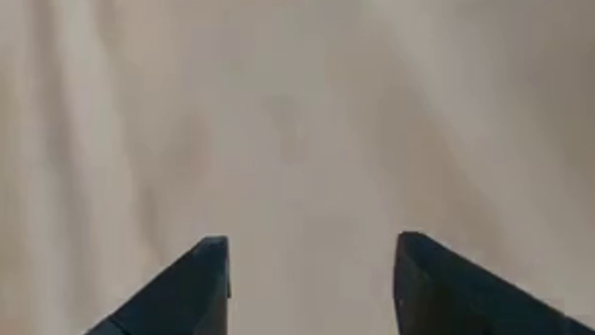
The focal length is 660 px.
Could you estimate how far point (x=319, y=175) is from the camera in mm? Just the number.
408

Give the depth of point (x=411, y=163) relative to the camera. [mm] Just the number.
399

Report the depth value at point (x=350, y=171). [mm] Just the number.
406

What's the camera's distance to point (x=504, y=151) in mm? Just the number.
391

